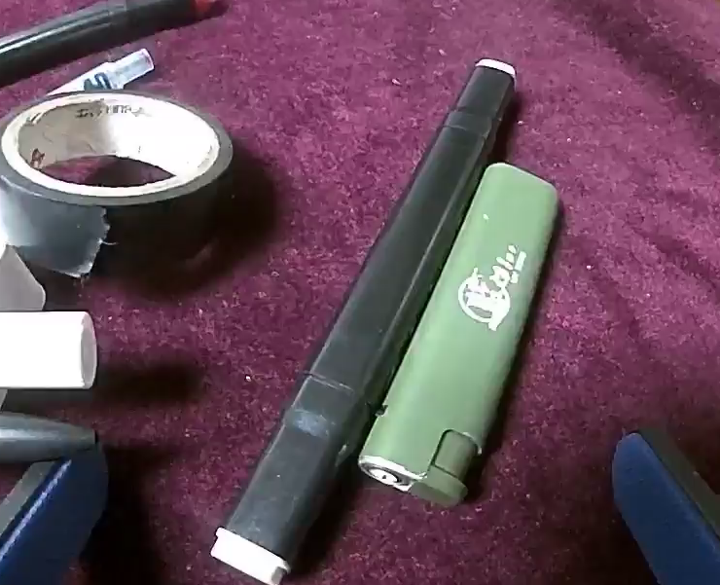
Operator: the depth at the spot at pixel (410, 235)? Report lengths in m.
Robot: 0.124 m
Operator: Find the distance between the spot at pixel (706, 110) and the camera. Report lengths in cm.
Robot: 15.5 cm
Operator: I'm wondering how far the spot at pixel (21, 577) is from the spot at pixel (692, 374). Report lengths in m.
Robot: 0.132 m
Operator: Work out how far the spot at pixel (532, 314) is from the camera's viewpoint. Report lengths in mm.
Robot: 127 mm
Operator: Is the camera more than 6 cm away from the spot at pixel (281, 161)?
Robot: yes
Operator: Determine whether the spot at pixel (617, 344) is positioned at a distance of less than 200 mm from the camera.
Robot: yes
